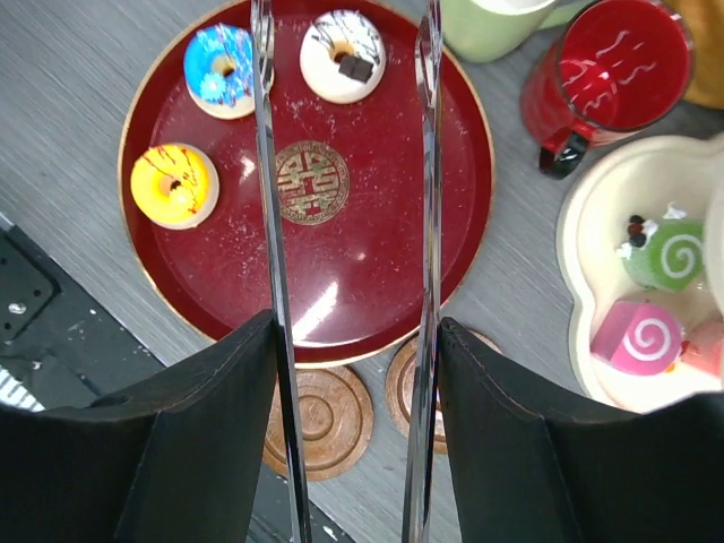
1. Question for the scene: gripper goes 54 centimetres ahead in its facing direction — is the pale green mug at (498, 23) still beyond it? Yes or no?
No.
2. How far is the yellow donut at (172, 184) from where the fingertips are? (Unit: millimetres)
Approximately 267 millimetres.
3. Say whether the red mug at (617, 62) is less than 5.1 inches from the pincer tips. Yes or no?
No.
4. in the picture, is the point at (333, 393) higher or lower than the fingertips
The point at (333, 393) is lower in the picture.
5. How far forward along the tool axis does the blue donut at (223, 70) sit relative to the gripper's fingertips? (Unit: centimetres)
26.5 centimetres ahead.
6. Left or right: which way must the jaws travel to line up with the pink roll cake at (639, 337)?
Right, that's it.
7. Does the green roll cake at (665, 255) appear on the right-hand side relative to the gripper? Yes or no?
Yes.
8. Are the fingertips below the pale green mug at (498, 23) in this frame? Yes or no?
Yes.
